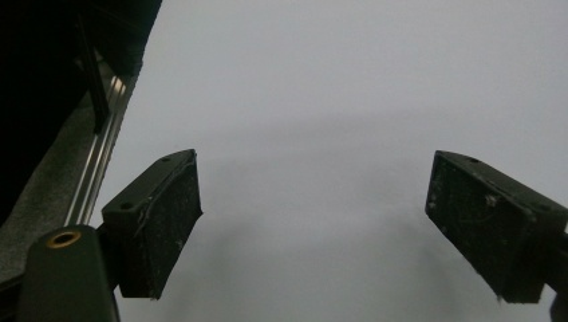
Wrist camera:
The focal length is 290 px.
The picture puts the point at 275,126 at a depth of one hundred seventy-nine millimetres.
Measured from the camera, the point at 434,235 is one hundred thirty-three millimetres away.
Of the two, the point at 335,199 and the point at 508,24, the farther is the point at 508,24.
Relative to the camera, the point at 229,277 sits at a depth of one hundred thirty-five millimetres.
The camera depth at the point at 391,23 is two hundred twelve millimetres.
